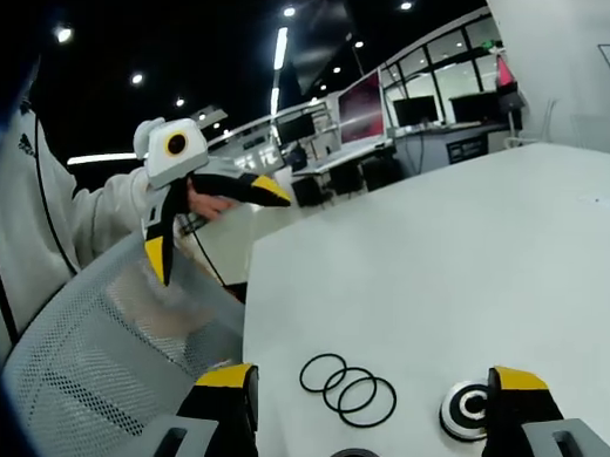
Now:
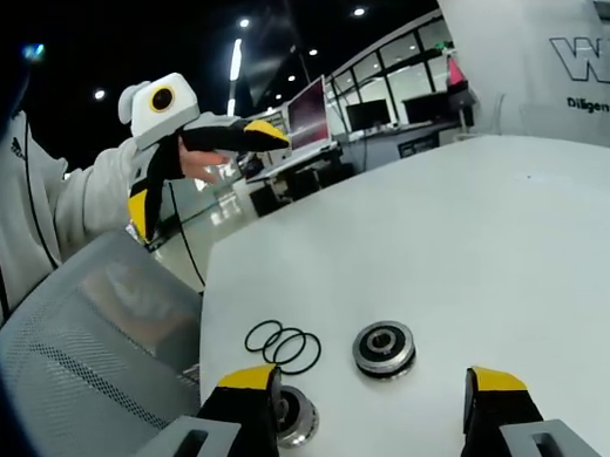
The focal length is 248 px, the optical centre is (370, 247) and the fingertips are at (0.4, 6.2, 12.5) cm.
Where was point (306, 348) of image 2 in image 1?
[378, 396]
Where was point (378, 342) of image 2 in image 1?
[471, 406]
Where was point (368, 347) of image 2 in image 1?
[461, 410]
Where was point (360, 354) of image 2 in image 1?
[451, 419]
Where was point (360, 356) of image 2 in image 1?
[451, 422]
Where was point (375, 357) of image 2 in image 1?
[467, 423]
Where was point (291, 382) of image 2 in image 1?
[363, 440]
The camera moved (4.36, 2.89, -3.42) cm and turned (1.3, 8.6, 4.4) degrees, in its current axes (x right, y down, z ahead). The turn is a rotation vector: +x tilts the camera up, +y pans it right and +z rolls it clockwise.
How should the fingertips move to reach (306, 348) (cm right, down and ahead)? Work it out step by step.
Same point in image 1: (378, 396)
Lens distortion: too large to triangulate
Depth ~ 18.8 cm
Right of the camera ~ -5.2 cm
Down from the camera ~ 8.3 cm
From the fingertips = (right, down, depth) - fingertips = (-5.2, 8.3, 18.8) - (0.4, 6.2, 12.5) = (-5.6, 2.1, 6.3) cm
Would the fingertips close on that exact spot? no
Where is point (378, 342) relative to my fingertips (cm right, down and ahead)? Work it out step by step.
Same point in image 1: (471, 406)
Lens distortion: too large to triangulate
Depth ~ 15.6 cm
Right of the camera ~ 0.5 cm
Down from the camera ~ 6.3 cm
From the fingertips = (right, down, depth) - fingertips = (0.5, 6.3, 15.6) - (0.4, 6.2, 12.5) = (0.1, 0.1, 3.1) cm
Would the fingertips close on that exact spot? no
